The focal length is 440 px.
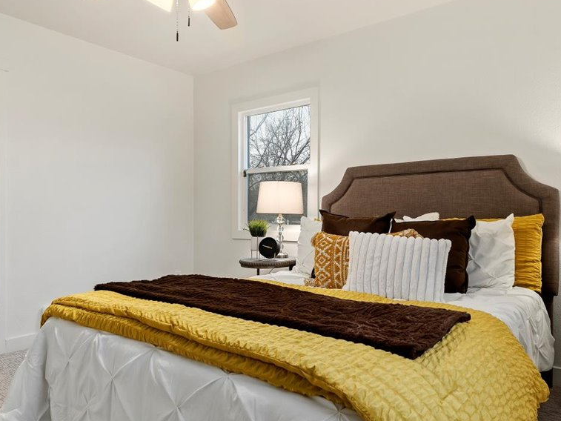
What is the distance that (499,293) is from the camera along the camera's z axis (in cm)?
221

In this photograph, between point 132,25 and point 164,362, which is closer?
point 164,362

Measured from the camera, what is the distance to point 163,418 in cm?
133

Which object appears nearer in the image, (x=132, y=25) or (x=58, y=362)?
(x=58, y=362)

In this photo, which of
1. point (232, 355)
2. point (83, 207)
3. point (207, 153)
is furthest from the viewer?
point (207, 153)

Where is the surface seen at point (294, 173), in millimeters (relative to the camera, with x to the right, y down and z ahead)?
(133, -345, 4012)

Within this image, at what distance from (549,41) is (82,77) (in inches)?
141

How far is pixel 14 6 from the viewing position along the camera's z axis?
125 inches

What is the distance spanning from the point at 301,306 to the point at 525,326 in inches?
40.5

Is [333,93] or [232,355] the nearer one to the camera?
[232,355]

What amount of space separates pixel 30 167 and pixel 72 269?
2.96 ft

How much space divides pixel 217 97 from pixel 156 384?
11.8 ft

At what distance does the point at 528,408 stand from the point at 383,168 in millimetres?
2063

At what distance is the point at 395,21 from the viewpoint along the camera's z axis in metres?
3.26

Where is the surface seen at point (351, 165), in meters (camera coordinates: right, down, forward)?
(0.58, -0.36, 3.50)

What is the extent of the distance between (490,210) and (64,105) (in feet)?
11.2

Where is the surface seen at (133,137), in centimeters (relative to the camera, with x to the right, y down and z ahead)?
(-141, -70, 424)

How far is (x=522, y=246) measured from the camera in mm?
2452

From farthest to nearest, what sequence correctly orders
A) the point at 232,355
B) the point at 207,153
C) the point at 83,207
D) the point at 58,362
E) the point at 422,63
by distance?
the point at 207,153
the point at 83,207
the point at 422,63
the point at 58,362
the point at 232,355

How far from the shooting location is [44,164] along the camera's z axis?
3.59 metres

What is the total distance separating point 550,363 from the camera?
2.18 metres

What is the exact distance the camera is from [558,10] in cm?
258

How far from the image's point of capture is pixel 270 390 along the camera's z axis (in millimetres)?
1122
